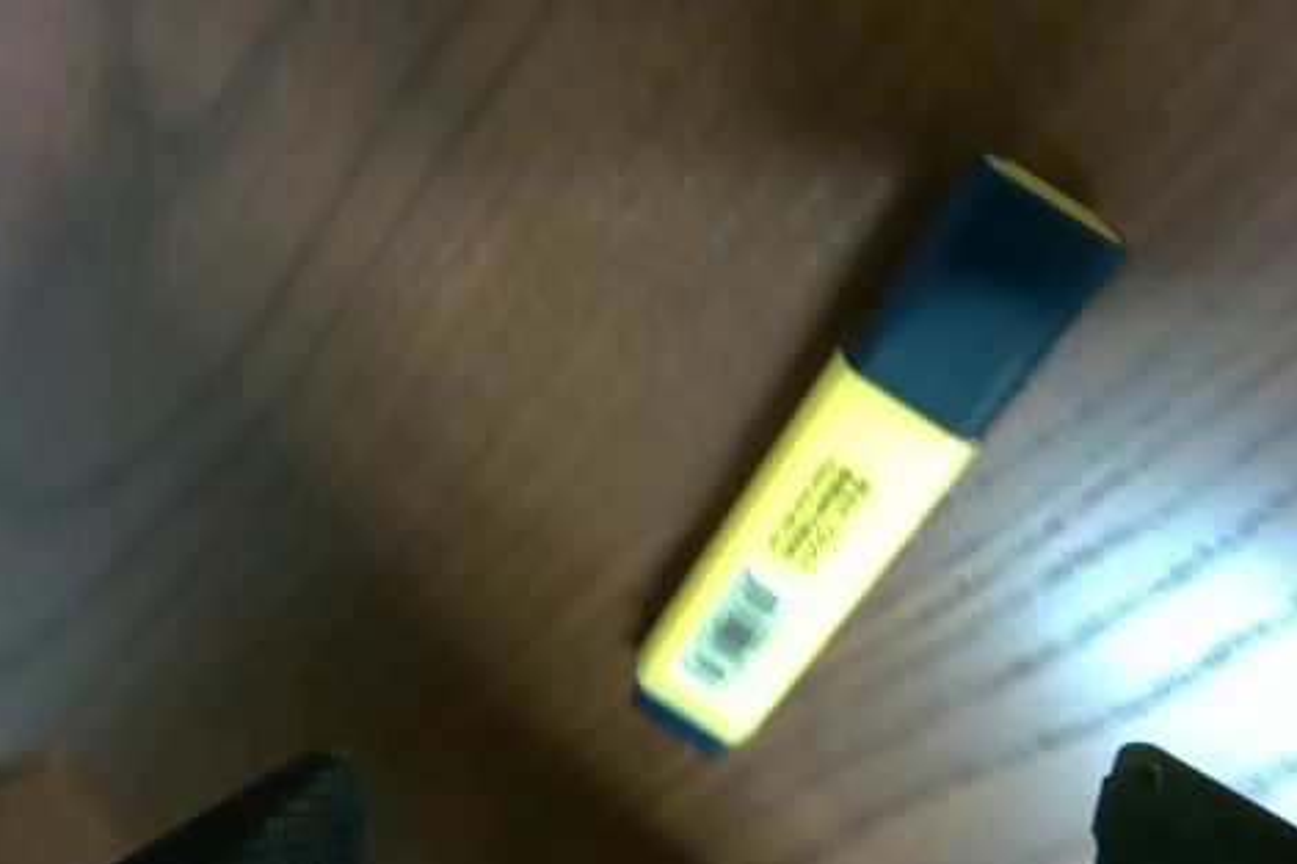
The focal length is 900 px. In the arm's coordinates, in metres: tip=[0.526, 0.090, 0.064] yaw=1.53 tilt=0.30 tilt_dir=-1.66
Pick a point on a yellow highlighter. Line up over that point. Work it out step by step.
Yellow highlighter: pixel (1019, 252)
Spot straight below the gripper: (826, 571)
Error right in the picture: about 0.023 m
Error up in the picture: about 0.052 m
Picture right, in the arm's axes = (cos(yaw), sin(yaw)) = (cos(1.53), sin(1.53)) = (0.041, 0.999)
Picture up, in the arm's axes = (-sin(yaw), cos(yaw)) = (-0.999, 0.041)
Move = error right * picture right + error up * picture up = 0.023 * (0.041, 0.999) + 0.052 * (-0.999, 0.041) = (-0.051, 0.025) m
New position = tip + move = (0.526, 0.090) + (-0.051, 0.025) = (0.475, 0.115) m
Distance to move = sqrt((-0.051)^2 + 0.025^2) = 0.057 m
Lined up to begin with (within 0.02 m)? 0.057 >= 0.02, so no
